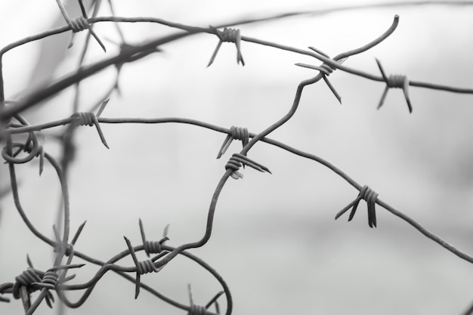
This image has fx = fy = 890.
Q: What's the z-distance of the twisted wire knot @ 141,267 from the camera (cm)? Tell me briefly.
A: Seen from the camera, the twisted wire knot @ 141,267 lies at a depth of 43.0cm.
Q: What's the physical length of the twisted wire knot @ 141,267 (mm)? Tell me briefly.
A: The overall length of the twisted wire knot @ 141,267 works out to 30mm.
